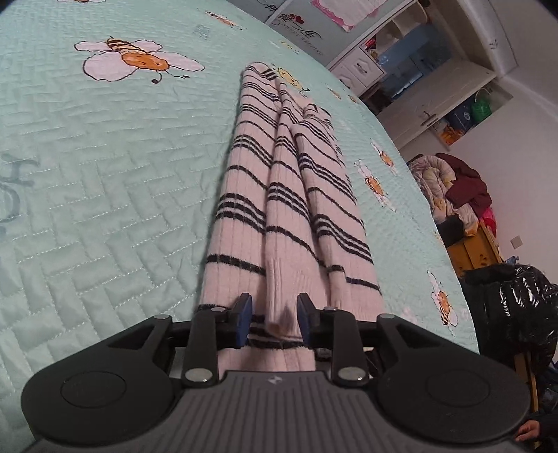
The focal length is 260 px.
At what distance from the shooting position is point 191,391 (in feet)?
0.179

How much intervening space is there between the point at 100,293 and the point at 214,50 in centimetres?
48.2

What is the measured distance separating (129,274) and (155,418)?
0.112 m

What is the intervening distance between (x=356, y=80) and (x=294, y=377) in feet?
8.377

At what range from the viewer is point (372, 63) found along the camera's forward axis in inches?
73.24

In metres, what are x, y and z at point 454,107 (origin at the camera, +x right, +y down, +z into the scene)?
(1.821, -1.303, 1.940)

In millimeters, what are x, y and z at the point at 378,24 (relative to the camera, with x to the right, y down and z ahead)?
(887, -1812, 1551)

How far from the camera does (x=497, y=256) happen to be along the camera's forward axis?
1073 millimetres

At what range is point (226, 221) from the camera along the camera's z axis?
0.600 feet

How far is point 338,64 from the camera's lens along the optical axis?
1909 millimetres

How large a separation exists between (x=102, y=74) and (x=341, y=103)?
0.883 meters

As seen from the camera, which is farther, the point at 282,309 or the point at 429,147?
the point at 429,147

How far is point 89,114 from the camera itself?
6.39 inches

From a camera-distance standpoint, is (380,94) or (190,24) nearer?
(190,24)

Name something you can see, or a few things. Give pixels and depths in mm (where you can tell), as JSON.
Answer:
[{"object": "plain sleeve cuff", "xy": [280, 296], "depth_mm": 159}, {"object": "shiny black jacket", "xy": [515, 313]}, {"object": "mint quilted bedspread", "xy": [104, 174], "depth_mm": 153}, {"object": "pale pink ribbed sweater", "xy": [289, 194], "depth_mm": 228}]

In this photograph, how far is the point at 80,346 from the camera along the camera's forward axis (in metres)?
0.096

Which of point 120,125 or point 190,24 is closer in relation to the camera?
point 120,125

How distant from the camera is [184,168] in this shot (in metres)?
0.209
